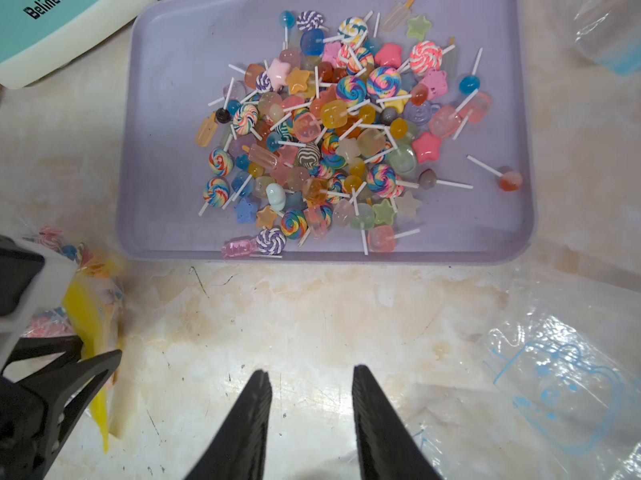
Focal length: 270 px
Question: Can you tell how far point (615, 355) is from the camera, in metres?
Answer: 0.200 m

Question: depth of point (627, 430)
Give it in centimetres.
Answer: 19.5 cm

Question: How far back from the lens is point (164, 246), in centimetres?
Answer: 27.9 cm

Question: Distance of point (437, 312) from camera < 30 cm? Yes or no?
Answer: yes

